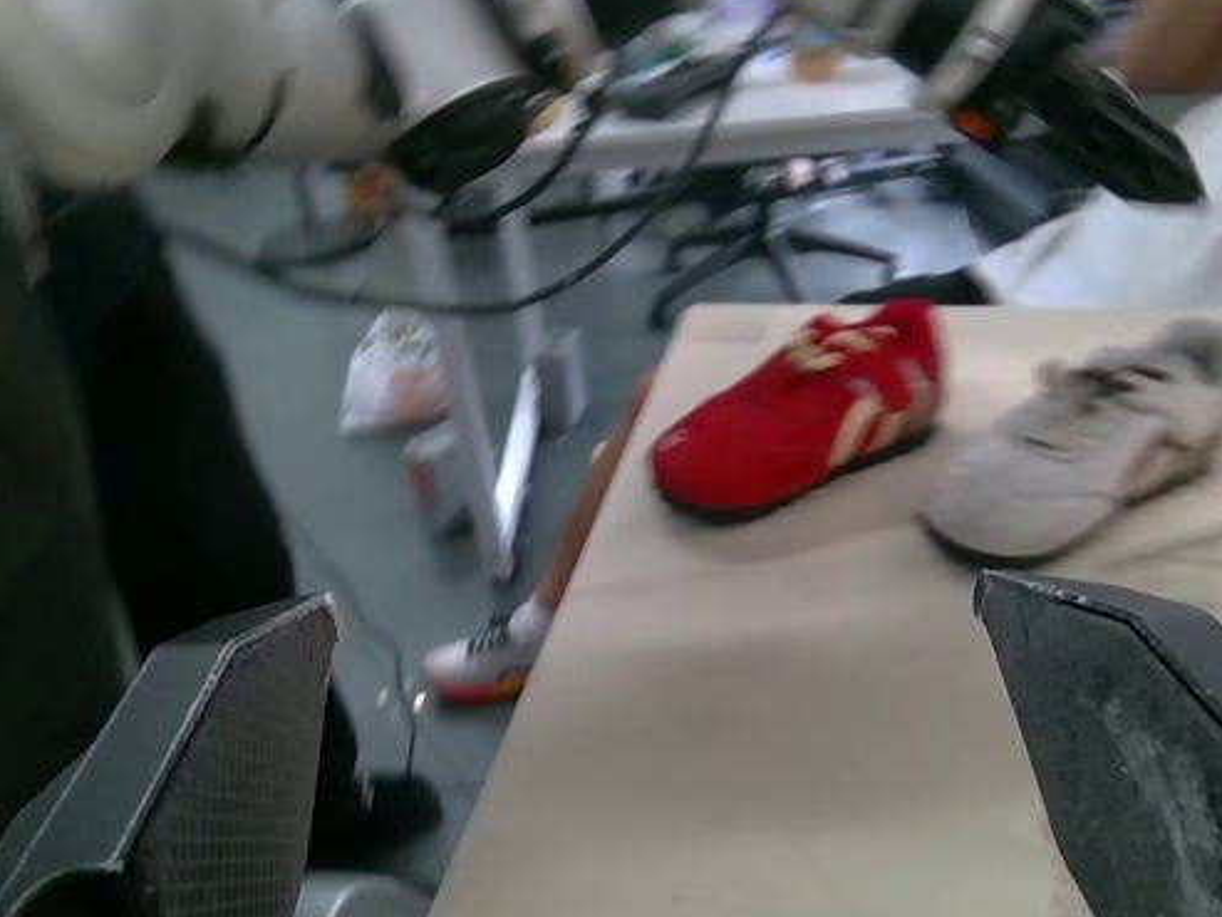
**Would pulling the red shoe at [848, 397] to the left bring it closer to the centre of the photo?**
yes

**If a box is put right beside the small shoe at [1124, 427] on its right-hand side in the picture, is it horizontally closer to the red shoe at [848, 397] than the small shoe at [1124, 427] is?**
no

